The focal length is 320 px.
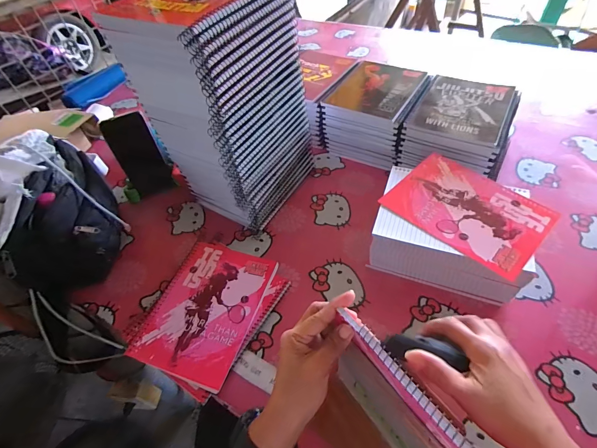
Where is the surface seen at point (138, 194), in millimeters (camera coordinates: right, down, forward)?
(-321, -59, 641)

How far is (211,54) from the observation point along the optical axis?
336mm

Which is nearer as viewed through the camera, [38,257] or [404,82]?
[38,257]

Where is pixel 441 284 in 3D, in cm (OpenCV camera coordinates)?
(20.7, 8.7, 46.4)

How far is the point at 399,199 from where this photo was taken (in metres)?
0.478

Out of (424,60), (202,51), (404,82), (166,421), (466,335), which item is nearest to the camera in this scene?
(466,335)

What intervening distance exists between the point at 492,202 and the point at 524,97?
1.754ft

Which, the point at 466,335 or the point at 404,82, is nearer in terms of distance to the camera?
the point at 466,335

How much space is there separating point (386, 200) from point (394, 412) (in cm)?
27.7

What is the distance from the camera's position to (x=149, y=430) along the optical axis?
43.57 inches

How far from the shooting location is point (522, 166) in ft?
2.066

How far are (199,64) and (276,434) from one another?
1.201 feet

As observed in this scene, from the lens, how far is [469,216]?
0.449 metres

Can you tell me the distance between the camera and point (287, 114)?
517mm

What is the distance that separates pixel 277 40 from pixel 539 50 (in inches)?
42.38

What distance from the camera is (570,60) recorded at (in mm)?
957

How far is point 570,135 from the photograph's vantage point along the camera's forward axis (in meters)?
0.683

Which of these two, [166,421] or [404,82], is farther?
[166,421]

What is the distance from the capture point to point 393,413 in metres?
0.312

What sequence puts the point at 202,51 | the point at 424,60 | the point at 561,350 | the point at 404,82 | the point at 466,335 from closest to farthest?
the point at 466,335 → the point at 202,51 → the point at 561,350 → the point at 404,82 → the point at 424,60

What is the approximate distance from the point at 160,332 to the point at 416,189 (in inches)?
16.88

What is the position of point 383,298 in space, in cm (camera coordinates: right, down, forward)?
(12.8, 11.2, 48.2)

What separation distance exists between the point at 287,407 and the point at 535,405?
204 millimetres
